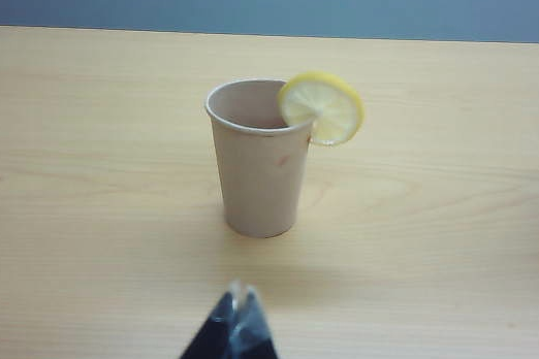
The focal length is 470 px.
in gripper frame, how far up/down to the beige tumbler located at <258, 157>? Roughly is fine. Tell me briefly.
The gripper should go 8 centimetres down.

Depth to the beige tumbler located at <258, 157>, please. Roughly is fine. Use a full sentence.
The estimated depth of the beige tumbler located at <258, 157> from the camera is 29 centimetres.

